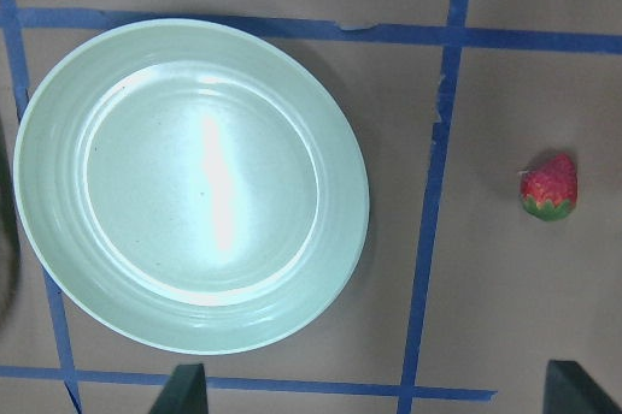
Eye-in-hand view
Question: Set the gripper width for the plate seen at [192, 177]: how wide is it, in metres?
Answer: 0.192 m

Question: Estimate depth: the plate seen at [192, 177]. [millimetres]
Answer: 328 mm

